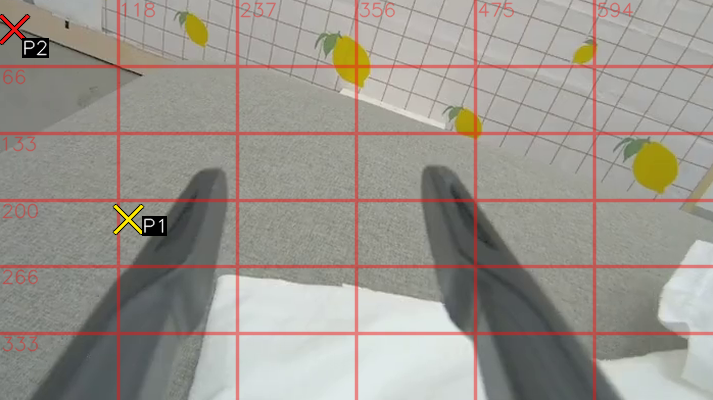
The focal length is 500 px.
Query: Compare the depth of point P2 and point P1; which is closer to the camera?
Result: From the camera's viewpoint, the closer of point P2 and point P1 is point P1.
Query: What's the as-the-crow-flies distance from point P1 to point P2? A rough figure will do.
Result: A straight line from point P1 to point P2 would be 46 in long.
